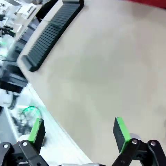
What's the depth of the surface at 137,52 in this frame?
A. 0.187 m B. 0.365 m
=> B
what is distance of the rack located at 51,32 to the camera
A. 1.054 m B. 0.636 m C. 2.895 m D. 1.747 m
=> B
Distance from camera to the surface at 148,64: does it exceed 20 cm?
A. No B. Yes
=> B
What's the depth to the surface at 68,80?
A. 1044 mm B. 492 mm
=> B
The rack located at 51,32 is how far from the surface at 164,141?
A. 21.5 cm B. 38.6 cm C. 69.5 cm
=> C
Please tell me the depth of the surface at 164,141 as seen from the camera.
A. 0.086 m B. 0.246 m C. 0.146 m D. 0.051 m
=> B
